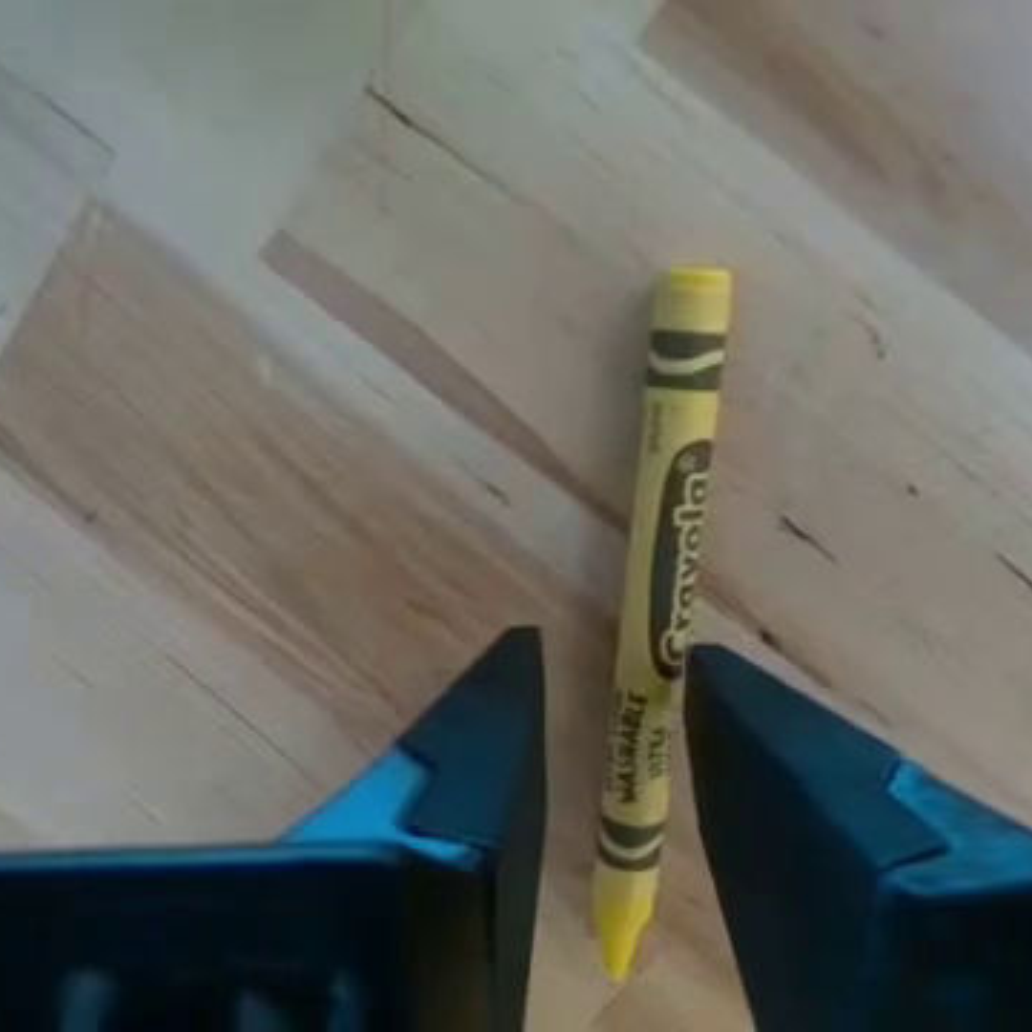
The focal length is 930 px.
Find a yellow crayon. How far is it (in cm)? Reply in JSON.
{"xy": [695, 290], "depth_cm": 10.6}
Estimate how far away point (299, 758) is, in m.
0.128
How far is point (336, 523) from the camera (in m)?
0.121
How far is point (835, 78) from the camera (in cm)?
10.4
